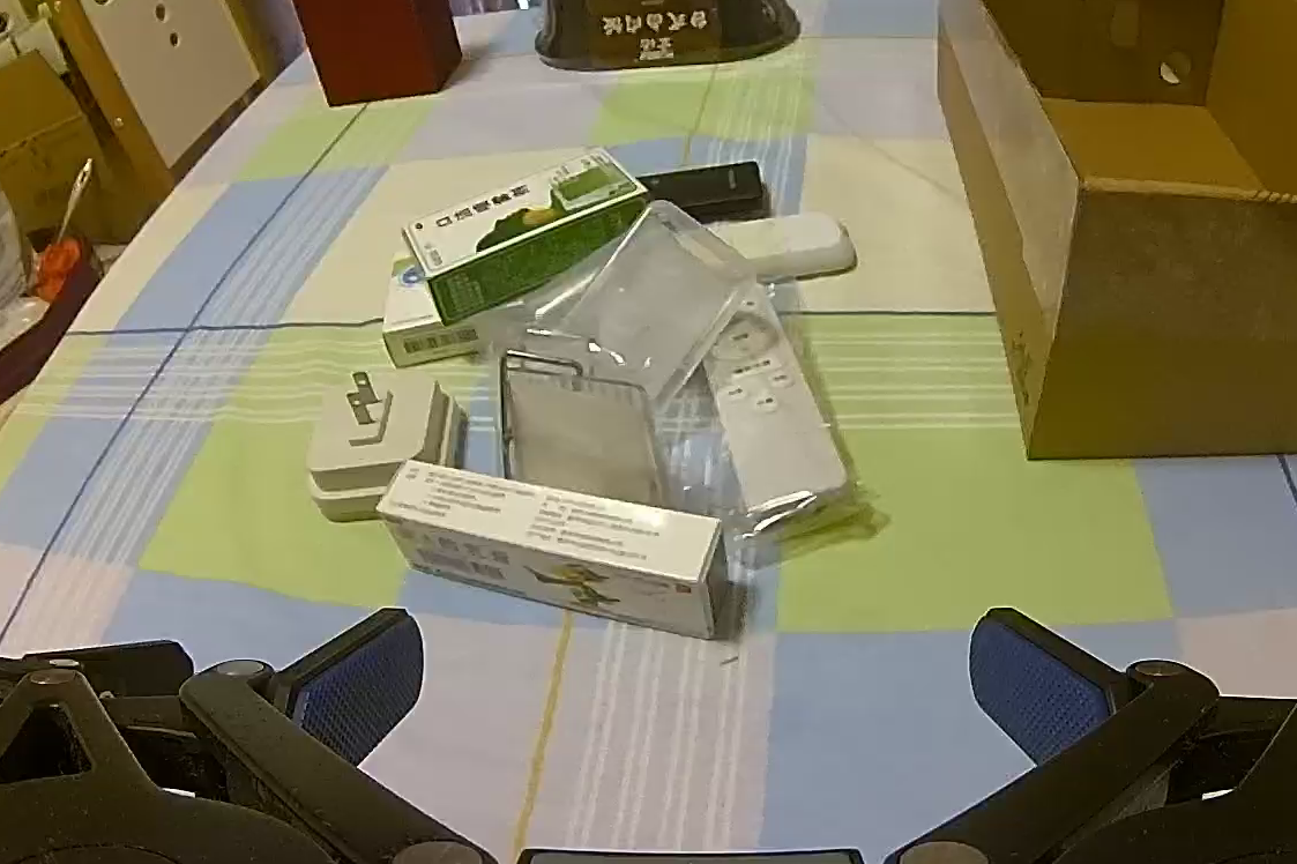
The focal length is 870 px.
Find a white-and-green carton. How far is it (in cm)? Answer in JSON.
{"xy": [483, 252], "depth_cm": 38.4}
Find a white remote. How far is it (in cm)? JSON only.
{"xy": [784, 449], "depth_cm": 32.7}
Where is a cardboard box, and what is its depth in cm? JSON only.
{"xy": [1240, 246], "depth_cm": 24.5}
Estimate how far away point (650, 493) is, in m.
0.300
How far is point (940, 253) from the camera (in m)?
0.432
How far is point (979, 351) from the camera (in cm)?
38.0
